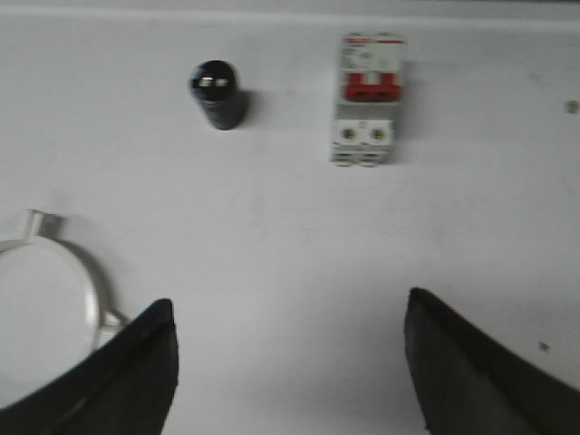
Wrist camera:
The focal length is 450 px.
Suppose a robot labels objects in order along a horizontal pass, and the breaker gets a later label than the black cylinder at (x=216, y=92). Did it start at the left or right?
left
From the camera's view, which of right or left makes the statement 'the breaker lies to the ___ of the black cylinder at (x=216, y=92)' true?
right
